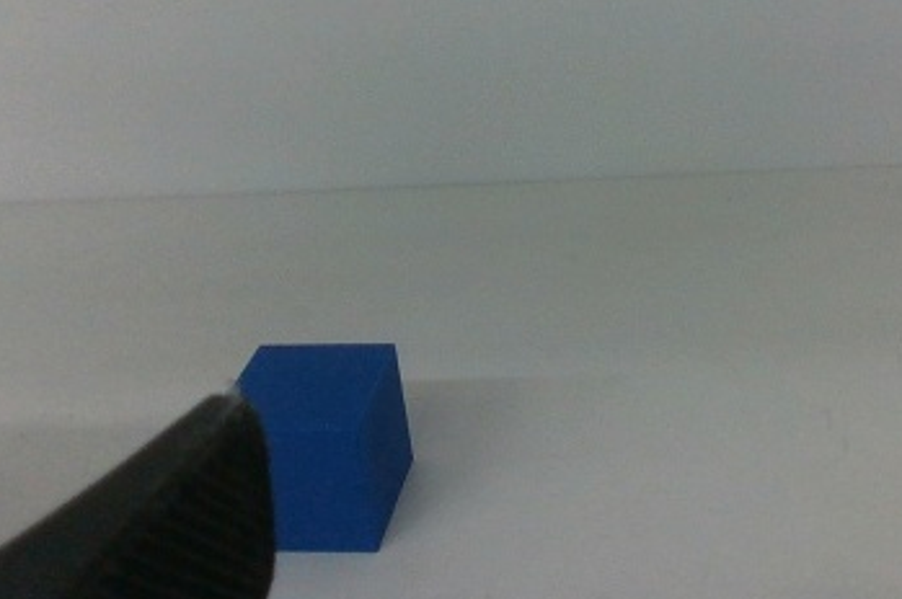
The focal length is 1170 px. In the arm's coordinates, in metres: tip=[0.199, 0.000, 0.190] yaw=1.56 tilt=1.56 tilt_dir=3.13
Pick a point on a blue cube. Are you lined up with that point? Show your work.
Blue cube: pixel (329, 445)
Where the gripper would land if lowered straight down: below the image
Offset right in the image ~ -0.092 m
Offset up in the image ~ 0.217 m
Image right, in the arm's axes = (cos(yaw), sin(yaw)) = (cos(1.56), sin(1.56)) = (0.011, 1.000)
Image up, in the arm's axes = (-sin(yaw), cos(yaw)) = (-1.000, 0.011)
Move = offset right * image right + offset up * image up = -0.092 * (0.011, 1.000) + 0.217 * (-1.000, 0.011) = (-0.218, -0.090) m
New position = tip + move = (0.199, 0.000) + (-0.218, -0.090) = (-0.019, -0.090) m
Distance to move = sqrt((-0.218)**2 + (-0.090)**2) = 0.236 m
Lined up (within 0.02 m)? 0.236 >= 0.02, so no
